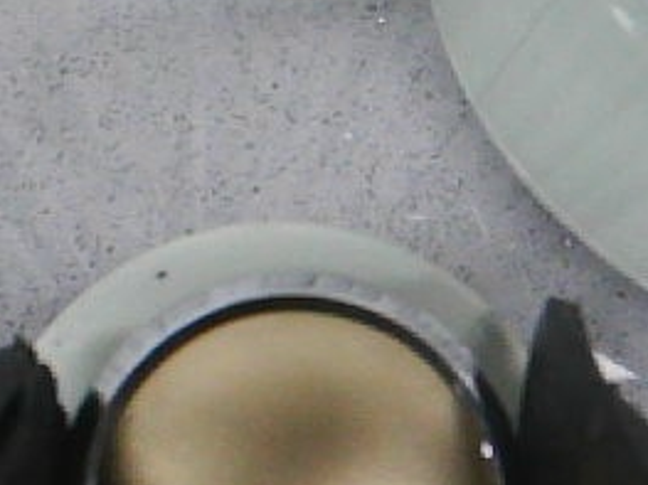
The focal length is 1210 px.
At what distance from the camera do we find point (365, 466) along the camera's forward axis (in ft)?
0.354

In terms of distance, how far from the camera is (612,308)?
0.330m

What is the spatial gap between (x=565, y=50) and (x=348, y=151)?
0.352 feet

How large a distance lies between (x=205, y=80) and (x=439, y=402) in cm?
25.4

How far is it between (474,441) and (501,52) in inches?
7.08

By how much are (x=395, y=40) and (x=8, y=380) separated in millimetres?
264

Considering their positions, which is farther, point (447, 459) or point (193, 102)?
point (193, 102)

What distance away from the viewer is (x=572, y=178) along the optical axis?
0.919 feet

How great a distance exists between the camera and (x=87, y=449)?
110 millimetres

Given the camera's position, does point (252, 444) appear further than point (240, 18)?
No

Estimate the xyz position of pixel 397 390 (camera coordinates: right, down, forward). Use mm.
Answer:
(7, 13, 110)

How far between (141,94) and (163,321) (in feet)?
0.806

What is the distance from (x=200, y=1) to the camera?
0.360m

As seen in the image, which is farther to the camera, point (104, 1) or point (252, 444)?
point (104, 1)

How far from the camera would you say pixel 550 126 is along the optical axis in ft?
0.896

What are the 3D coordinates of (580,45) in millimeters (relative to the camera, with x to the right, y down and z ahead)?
(51, -40, 241)

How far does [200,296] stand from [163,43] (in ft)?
0.827

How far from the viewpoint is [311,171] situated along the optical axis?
0.344 metres

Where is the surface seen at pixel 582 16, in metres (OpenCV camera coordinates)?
(0.050, -0.044, 0.234)

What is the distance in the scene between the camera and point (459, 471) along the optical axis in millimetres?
109

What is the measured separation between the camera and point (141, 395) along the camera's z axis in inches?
4.34
